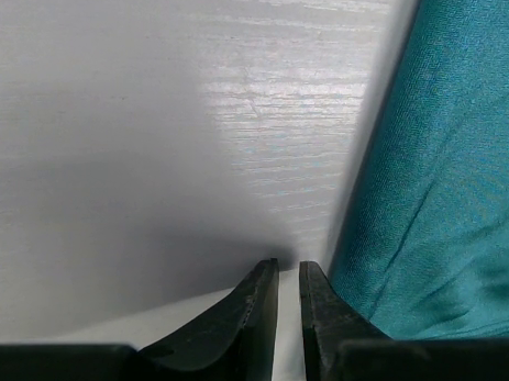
Left or right: where is the cloth near (500, 220) relative to the jaws?
=> right
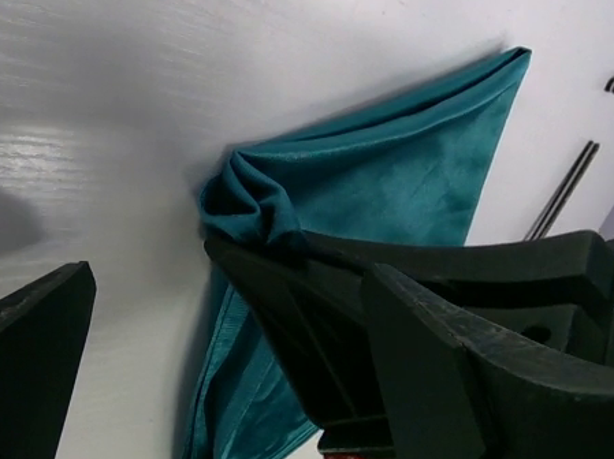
Left or right: where is the cloth near (394, 171) relative to the jaws?
=> right
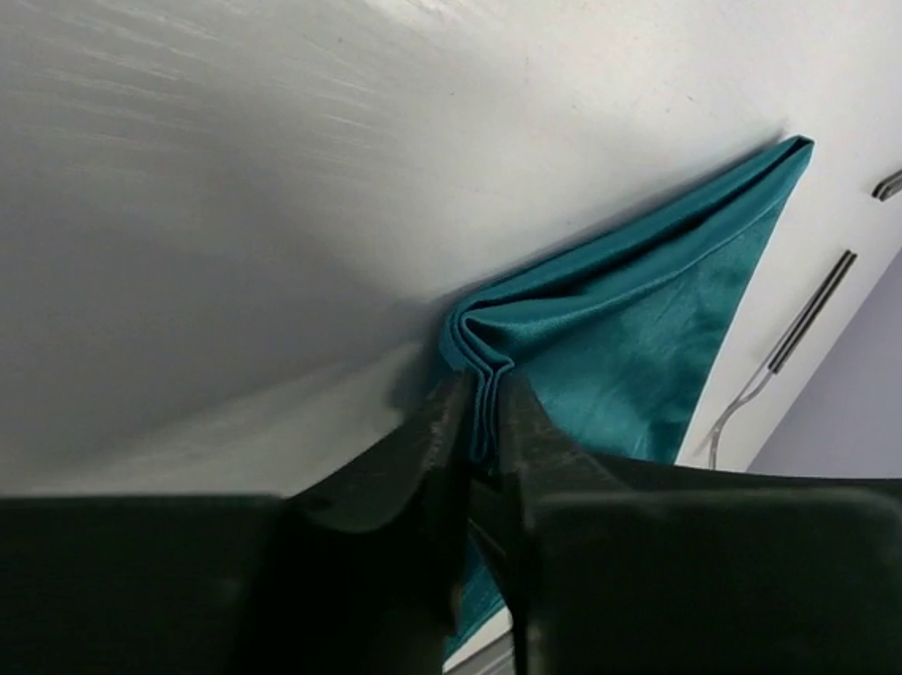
Left or right: where is the cloth near (612, 325) relative to the jaws?
=> right
